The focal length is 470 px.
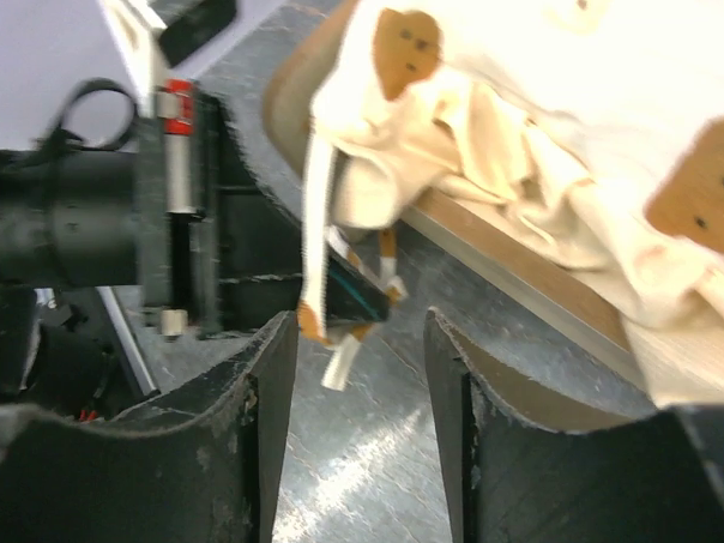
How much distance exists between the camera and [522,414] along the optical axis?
0.240 feet

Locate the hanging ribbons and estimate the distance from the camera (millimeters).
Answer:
(314, 236), 202 millimeters

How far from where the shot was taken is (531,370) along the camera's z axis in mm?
280

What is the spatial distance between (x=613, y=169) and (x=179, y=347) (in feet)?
1.088

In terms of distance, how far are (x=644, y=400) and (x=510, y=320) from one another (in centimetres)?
8.4

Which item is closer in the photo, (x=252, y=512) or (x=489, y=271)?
(x=252, y=512)

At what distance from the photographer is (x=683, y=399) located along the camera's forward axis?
0.134m

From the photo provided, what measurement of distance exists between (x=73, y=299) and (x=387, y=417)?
0.308 metres

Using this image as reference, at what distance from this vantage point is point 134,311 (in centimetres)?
40.5

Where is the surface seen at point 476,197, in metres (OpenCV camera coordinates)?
(0.052, -0.034, 0.212)

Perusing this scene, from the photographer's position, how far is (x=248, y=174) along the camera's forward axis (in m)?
0.192

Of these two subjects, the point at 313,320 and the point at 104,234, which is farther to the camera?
the point at 313,320

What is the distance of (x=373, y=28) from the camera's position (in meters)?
0.195

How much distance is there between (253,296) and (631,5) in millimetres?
166

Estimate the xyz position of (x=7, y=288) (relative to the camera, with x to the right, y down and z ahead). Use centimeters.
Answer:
(-14.0, 0.7, 18.5)

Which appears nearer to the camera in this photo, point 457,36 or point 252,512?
point 252,512

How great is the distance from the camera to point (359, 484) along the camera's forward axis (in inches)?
11.30

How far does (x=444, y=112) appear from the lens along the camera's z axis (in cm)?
20.0
